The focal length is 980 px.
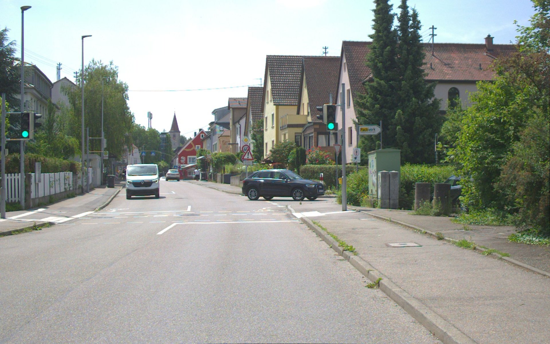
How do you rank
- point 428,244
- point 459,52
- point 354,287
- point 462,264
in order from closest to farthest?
point 354,287, point 462,264, point 428,244, point 459,52

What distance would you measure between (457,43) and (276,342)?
68914 millimetres

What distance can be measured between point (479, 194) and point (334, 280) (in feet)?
43.2

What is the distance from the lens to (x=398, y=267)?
44.3ft

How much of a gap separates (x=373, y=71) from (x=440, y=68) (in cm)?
487

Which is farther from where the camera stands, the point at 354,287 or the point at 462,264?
the point at 462,264

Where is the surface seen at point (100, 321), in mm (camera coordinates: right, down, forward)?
(-1707, 1498, 9691)

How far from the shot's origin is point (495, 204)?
75.1 ft

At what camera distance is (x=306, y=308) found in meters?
10.4

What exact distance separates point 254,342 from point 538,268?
538 centimetres

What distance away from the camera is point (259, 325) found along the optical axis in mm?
9356

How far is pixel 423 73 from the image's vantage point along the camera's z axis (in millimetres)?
58051

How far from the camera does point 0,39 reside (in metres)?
66.5

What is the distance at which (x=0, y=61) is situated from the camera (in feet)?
216

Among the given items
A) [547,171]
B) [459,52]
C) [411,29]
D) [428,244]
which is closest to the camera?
[547,171]

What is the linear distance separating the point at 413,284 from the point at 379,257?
11.6ft

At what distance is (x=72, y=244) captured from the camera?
20.5 metres

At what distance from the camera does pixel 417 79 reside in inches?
2268

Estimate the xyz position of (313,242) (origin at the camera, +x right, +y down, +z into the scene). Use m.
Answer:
(0.82, 1.51, 20.02)

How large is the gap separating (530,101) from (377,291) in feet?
36.4

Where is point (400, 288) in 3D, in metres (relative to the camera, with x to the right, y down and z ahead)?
(1.46, 1.37, 11.30)

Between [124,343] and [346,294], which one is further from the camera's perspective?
[346,294]

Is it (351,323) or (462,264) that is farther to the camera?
(462,264)
